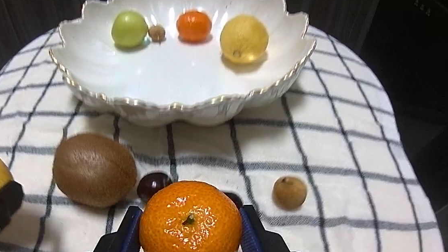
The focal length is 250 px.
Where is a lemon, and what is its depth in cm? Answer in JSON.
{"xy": [244, 39], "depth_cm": 24.3}
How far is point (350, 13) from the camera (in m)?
0.607
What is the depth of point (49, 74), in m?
0.295
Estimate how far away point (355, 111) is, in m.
0.248
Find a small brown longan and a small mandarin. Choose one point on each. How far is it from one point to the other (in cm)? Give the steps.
Small brown longan: pixel (290, 192), depth ≈ 17.2 cm
Small mandarin: pixel (194, 26), depth ≈ 28.9 cm
Gap across the image ≈ 19.7 cm
Depth gap = 28.9 - 17.2 = 11.7 cm
Distance = √(gap across the image² + depth gap²) = √(19.7² + 11.7²) = 22.9 cm
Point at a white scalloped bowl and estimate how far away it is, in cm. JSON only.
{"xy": [186, 107], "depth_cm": 17.0}
